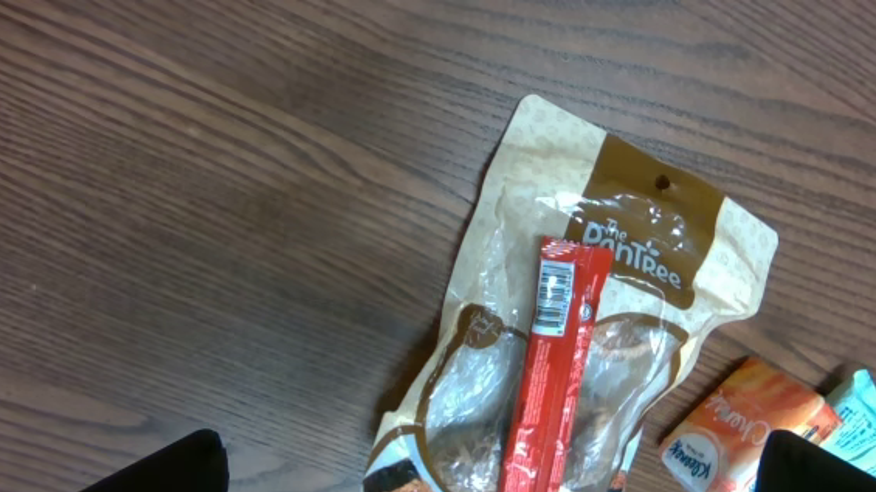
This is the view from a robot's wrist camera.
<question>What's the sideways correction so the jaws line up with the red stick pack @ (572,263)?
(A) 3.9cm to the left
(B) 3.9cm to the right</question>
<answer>B</answer>
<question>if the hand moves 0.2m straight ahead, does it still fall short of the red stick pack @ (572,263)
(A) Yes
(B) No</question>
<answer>B</answer>
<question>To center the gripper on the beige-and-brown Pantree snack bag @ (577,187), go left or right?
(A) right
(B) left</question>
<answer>A</answer>
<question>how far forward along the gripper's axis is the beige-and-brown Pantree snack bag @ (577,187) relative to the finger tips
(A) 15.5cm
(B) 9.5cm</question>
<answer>A</answer>
